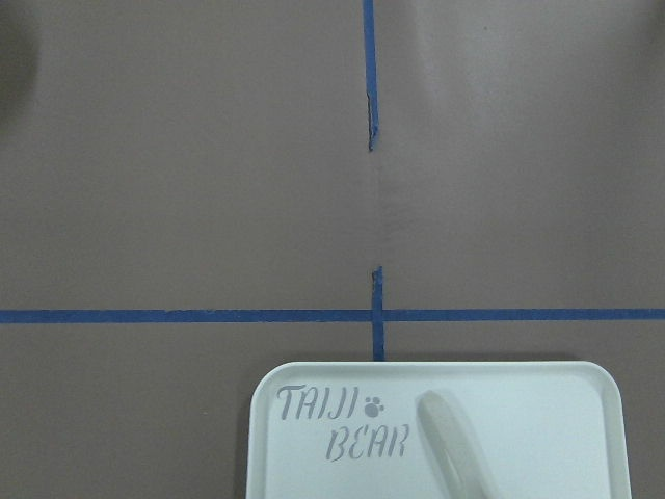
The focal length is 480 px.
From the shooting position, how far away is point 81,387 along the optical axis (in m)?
0.350

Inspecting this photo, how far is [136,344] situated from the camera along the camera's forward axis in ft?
1.189

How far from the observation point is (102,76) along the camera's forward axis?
0.402 m

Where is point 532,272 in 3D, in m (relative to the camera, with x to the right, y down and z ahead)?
(0.178, 0.018, 0.431)

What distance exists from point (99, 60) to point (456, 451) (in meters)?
0.434

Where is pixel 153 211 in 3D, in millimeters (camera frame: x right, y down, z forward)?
(-143, -33, 386)

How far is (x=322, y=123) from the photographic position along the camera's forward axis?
42.7 centimetres

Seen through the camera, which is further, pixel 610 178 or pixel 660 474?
pixel 610 178

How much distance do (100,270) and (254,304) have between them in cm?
11.9

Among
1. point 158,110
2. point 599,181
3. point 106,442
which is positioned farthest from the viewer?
point 599,181

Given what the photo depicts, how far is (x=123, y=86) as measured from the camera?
403mm

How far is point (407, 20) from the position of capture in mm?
466

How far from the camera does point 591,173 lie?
46.4 centimetres

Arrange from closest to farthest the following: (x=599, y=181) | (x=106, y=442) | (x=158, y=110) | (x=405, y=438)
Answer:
1. (x=106, y=442)
2. (x=405, y=438)
3. (x=158, y=110)
4. (x=599, y=181)

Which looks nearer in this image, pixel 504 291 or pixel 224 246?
pixel 224 246

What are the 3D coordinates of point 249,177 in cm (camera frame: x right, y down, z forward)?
(-7.0, -6.3, 40.5)

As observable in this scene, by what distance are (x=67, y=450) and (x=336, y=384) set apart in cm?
19.7

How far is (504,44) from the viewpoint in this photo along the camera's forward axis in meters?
0.479

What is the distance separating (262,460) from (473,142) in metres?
0.326

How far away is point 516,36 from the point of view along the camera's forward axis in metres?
0.484

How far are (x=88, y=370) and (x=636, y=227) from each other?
0.493m

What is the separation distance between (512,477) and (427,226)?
0.216 meters

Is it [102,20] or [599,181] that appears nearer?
[102,20]
